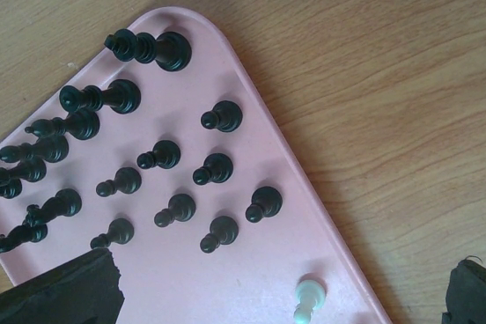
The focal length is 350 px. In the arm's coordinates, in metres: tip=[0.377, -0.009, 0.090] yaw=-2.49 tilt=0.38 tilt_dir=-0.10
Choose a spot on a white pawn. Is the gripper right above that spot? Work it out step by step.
White pawn: pixel (310, 291)
Going straight down, the gripper lands at: (333, 192)
Error right in the picture: about -0.009 m
Error up in the picture: about -0.052 m
Picture right, in the arm's axes = (cos(yaw), sin(yaw)) = (cos(-2.49), sin(-2.49)) = (-0.795, -0.606)
Picture up, in the arm's axes = (-sin(yaw), cos(yaw)) = (0.606, -0.795)
Move = error right * picture right + error up * picture up = -0.009 * (-0.795, -0.606) + (-0.052) * (0.606, -0.795) = (-0.024, 0.047) m
New position = tip + move = (0.377, -0.009) + (-0.024, 0.047) = (0.353, 0.038) m
Length of the move = sqrt((-0.024)^2 + 0.047^2) = 0.053 m
Lined up (within 0.02 m)? 0.053 >= 0.02, so no
